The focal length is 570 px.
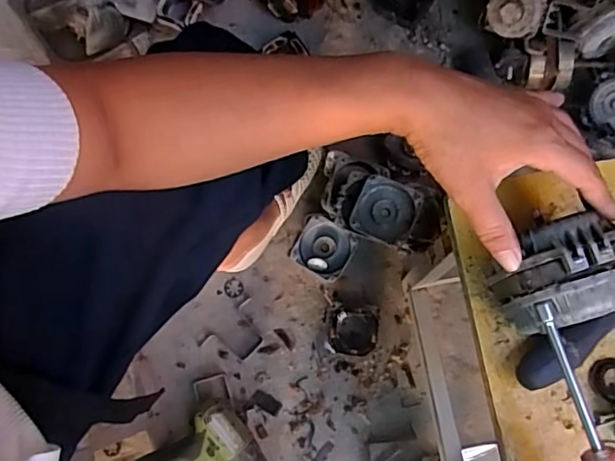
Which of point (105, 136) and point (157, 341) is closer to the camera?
point (105, 136)

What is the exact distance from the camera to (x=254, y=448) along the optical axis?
31.39 inches

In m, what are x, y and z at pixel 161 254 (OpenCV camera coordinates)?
(-0.114, 0.019, 0.450)

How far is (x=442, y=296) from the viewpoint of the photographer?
0.860 meters

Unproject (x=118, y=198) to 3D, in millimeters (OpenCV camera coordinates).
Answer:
(-131, -22, 402)

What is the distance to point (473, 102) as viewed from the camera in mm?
341

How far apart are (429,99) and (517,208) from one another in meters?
0.169

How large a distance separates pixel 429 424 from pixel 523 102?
0.600 meters

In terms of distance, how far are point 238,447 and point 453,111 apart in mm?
597

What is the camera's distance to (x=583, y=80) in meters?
0.895

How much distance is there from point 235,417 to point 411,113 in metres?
0.580

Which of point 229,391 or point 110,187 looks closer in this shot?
point 110,187

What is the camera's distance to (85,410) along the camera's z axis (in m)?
0.501

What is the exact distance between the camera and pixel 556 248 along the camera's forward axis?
356 millimetres

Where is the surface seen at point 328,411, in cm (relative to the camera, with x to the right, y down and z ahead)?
(3.1, 26.7, 83.2)

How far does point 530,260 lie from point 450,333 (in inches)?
20.53

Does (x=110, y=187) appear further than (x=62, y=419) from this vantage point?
No

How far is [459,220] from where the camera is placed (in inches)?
17.63

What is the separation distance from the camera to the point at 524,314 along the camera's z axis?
0.379 metres

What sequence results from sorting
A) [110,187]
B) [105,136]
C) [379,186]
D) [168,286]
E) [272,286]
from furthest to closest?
[272,286] → [379,186] → [168,286] → [110,187] → [105,136]

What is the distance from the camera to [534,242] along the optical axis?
368 mm

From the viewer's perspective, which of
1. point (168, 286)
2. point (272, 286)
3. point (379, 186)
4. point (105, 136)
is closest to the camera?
point (105, 136)

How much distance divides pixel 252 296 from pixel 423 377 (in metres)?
0.284
